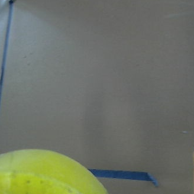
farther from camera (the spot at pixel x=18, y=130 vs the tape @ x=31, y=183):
spot at pixel x=18, y=130
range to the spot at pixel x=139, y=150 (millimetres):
337
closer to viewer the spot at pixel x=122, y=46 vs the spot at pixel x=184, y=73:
spot at pixel x=184, y=73
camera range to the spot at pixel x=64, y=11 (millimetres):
482
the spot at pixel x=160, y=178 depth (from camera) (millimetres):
314
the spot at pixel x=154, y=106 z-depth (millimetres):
342
